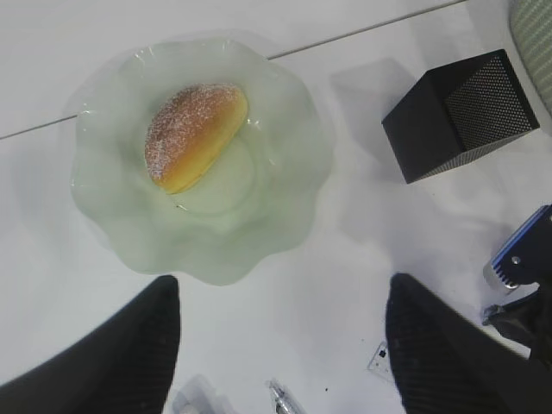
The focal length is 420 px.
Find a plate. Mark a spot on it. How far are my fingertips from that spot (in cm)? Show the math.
Where the fingertips would meet: at (284, 304), depth ≈ 12.0 cm
Plate: at (113, 224), depth ≈ 35.1 cm
Forward = object depth - fingertip depth = 35.1 - 12.0 = 23.1 cm
Right of the fingertips ≈ -13.6 cm
Down from the fingertips ≈ -0.5 cm
Total distance = √(forward² + right² + down²) = √(23.1² + (-13.6)² + (-0.5)²) = 26.8 cm
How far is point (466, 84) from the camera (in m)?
0.403
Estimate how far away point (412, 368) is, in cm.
10.1
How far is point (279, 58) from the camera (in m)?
0.447
